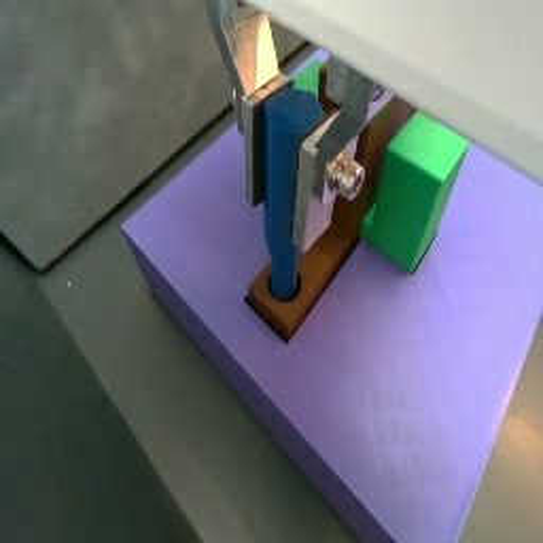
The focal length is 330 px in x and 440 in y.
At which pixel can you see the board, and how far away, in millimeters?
[404, 425], 157 millimeters

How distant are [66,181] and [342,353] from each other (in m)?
0.260

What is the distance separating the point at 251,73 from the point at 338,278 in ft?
0.341

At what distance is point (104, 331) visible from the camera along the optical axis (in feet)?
0.837

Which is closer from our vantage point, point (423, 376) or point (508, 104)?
point (508, 104)

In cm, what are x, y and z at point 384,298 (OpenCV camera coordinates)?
(6.9, 1.0, 19.0)

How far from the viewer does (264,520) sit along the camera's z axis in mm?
189

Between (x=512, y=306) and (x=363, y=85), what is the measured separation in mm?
149

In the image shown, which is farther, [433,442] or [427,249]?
[427,249]

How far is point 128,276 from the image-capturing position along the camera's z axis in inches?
10.94

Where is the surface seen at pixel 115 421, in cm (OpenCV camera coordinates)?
(-9.7, 7.1, 21.3)

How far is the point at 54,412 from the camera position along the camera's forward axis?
6.63 inches

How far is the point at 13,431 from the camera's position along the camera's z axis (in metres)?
0.137

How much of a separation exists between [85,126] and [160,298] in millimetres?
143

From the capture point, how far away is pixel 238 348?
181 mm

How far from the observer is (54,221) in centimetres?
28.4

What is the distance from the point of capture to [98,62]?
0.988ft

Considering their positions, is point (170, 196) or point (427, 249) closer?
point (427, 249)
